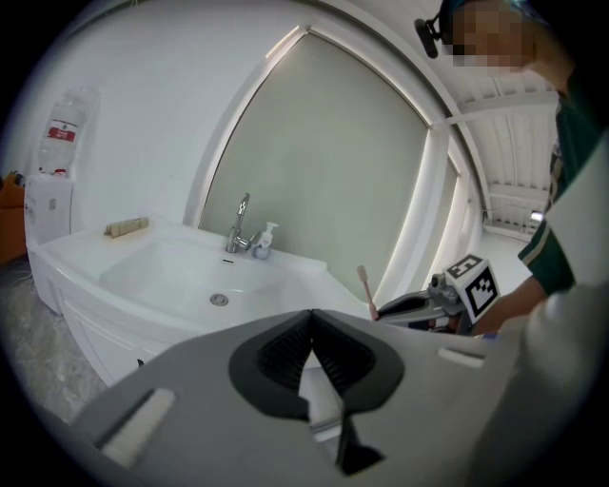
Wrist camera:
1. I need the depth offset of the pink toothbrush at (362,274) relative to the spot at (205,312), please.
-0.177 metres
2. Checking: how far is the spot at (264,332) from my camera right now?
0.068 metres
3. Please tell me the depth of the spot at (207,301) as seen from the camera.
0.431 metres
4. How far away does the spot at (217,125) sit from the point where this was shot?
0.468 metres
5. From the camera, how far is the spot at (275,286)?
0.609 metres
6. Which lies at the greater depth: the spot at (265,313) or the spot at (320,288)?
the spot at (320,288)
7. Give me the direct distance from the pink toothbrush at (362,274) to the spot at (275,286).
0.482 metres
